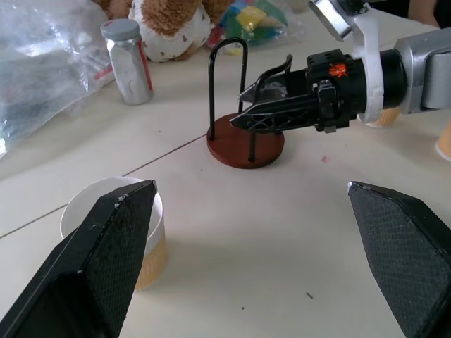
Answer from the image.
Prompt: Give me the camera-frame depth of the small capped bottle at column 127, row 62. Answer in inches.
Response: 14

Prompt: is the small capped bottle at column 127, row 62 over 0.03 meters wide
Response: yes

